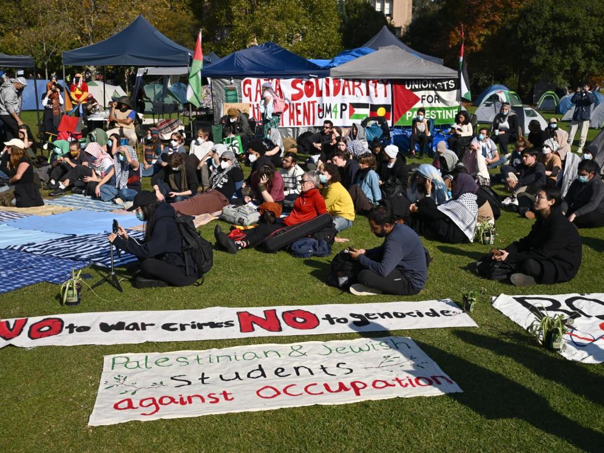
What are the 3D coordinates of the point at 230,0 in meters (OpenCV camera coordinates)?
(-4.09, -12.89, 37.33)

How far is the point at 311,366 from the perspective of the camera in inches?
233

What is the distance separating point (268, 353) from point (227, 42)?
34.7 m

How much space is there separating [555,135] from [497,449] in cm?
1244

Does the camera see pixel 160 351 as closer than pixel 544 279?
Yes

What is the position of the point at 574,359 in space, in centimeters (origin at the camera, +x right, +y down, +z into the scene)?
(258, 126, 615)

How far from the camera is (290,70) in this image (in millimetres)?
19427

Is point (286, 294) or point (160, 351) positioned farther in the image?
point (286, 294)

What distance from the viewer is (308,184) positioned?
9.87m

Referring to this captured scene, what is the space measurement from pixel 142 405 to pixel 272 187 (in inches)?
266

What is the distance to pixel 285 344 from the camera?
6.39 meters

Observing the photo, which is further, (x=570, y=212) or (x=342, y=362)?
(x=570, y=212)

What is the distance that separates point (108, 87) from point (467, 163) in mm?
24136

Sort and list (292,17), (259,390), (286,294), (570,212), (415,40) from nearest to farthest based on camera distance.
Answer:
(259,390), (286,294), (570,212), (292,17), (415,40)

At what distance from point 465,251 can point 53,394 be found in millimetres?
6504

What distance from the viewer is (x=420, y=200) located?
1067cm

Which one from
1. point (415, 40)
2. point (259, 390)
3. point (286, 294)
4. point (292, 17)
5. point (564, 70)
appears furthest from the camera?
point (415, 40)

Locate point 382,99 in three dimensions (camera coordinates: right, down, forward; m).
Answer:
(2.44, -3.87, 19.83)

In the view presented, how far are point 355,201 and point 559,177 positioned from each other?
4.17 meters

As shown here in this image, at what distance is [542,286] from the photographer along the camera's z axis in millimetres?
8168

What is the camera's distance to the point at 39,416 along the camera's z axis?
5079 mm

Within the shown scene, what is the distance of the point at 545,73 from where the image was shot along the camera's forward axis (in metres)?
45.6

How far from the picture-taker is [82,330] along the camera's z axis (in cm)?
668
